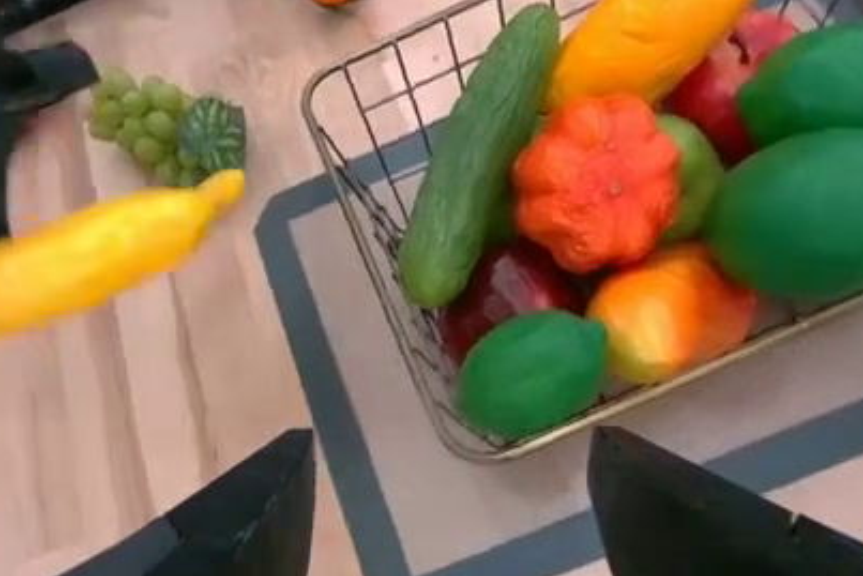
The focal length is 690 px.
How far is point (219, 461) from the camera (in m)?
0.42
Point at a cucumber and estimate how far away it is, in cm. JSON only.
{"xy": [478, 123], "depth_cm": 33.2}
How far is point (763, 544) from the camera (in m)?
0.07
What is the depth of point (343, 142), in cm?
48.4
